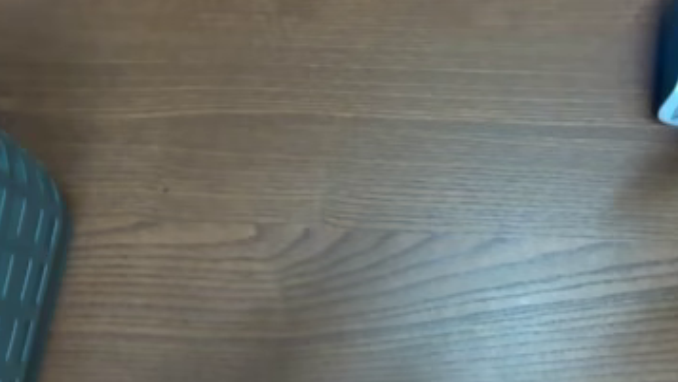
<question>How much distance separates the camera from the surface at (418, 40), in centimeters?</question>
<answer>50.3 centimeters.</answer>
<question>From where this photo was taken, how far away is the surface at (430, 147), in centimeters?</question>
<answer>47.8 centimeters.</answer>
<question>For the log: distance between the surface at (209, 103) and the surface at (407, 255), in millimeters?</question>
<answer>195 millimeters.</answer>
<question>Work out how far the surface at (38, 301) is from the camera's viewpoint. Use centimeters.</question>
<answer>43.1 centimeters.</answer>
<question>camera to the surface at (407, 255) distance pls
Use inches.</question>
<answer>18.0 inches.</answer>
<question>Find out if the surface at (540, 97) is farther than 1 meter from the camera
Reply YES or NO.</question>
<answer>NO.</answer>
